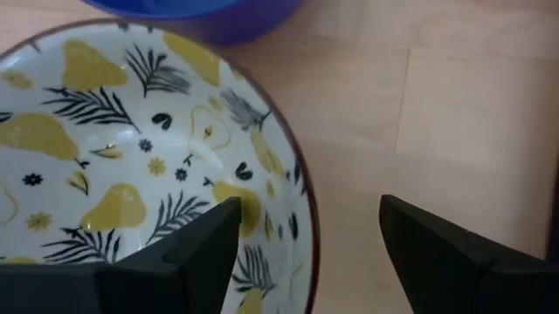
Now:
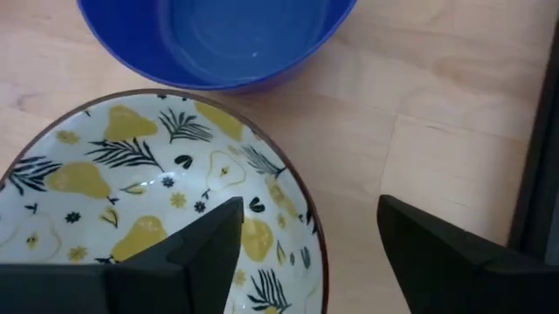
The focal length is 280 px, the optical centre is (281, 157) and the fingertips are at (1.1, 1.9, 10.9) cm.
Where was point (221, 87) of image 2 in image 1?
[186, 16]
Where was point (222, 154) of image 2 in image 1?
[204, 111]
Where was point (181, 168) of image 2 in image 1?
[159, 129]
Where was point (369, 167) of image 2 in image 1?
[381, 111]
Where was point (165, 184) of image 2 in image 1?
[142, 147]
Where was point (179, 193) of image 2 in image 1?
[158, 158]
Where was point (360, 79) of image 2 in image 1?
[363, 13]
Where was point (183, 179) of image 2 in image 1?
[162, 142]
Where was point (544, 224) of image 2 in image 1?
out of view
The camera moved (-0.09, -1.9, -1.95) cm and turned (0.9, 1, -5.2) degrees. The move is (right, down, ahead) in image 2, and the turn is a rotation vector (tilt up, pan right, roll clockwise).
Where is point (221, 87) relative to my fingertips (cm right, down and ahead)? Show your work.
Same point in image 1: (186, 16)
Lens distortion: small
With the camera's turn undone = (186, 16) rotated by (-0.9, -1, 5.2) degrees = (194, 12)
Parallax in y = 12 - 87 = -75 px
Pixels from centre = 12 - 157 = -145 px
Depth = (focal length * move down - pixels from centre * move ahead) / parallax = (280 * (-1.9) - (-145) * (-1.95)) / (-75) = (-532 - 282.75) / (-75) = -814.75 / (-75) = 10.9 cm
Right of the camera = (x - centre x) * depth / focal length = (221 - 281) * 10.9 / 280 = -2.3 cm
Down from the camera = (y - centre y) * depth / focal length = (87 - 157) * 10.9 / 280 = -2.7 cm
From the fingertips = (right, down, depth) - fingertips = (-2.3, -2.7, 10.9) - (1.1, 1.9, 10.9) = (-3.4, -4.6, 0.0) cm
Between the fingers? no
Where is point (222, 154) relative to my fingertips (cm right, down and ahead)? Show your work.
Same point in image 1: (204, 111)
Lens distortion: small
With the camera's turn undone = (204, 111) rotated by (-0.9, -1, 5.2) degrees = (203, 108)
Parallax in y = 108 - 154 = -46 px
Pixels from centre = 108 - 157 = -49 px
Depth = (focal length * move down - pixels from centre * move ahead) / parallax = (280 * (-1.9) - (-49) * (-1.95)) / (-46) = (-532 - 95.55) / (-46) = -627.55 / (-46) = 13.6 cm
Right of the camera = (x - centre x) * depth / focal length = (222 - 281) * 13.6 / 280 = -2.9 cm
Down from the camera = (y - centre y) * depth / focal length = (154 - 157) * 13.6 / 280 = -0.1 cm
From the fingertips = (right, down, depth) - fingertips = (-2.9, -0.1, 13.6) - (1.1, 1.9, 10.9) = (-4.0, -2.0, 2.7) cm
Between the fingers? no
